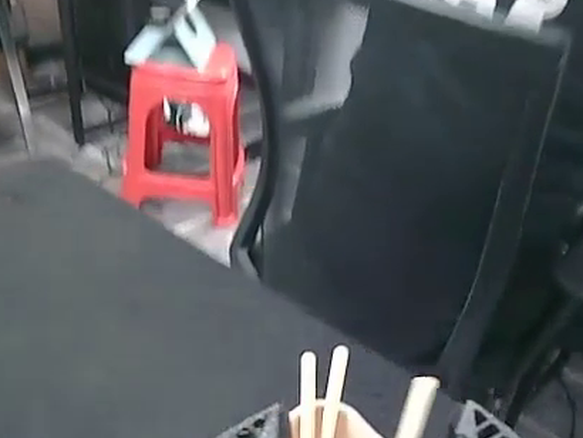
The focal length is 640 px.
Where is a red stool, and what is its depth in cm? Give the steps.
Location: (211, 88)
Edge pixels: (128, 127), (239, 136)
Apparent span = √((239 − 128)² + (136 − 127)²) = 111 px
Actual span ≈ 30.2 cm
Distance from the camera = focal length × actual span ÷ apparent span = 640 × 30.2 ÷ 111 = 174.1 cm
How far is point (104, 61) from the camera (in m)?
2.209
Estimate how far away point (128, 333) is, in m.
0.481
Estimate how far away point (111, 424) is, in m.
0.419
